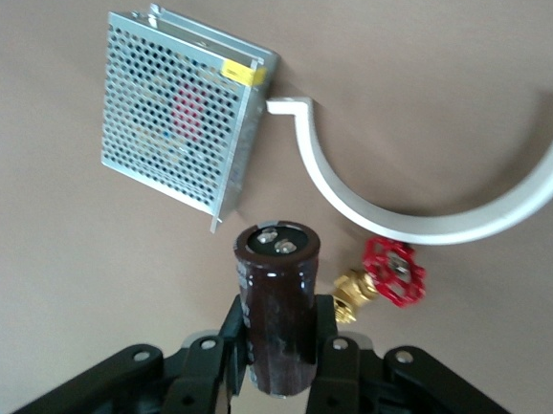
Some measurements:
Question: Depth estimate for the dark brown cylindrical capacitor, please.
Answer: Approximately 5 in

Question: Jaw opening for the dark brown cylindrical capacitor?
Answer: Approximately 1 in

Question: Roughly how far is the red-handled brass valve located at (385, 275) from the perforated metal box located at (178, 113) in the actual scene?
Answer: Approximately 7 in

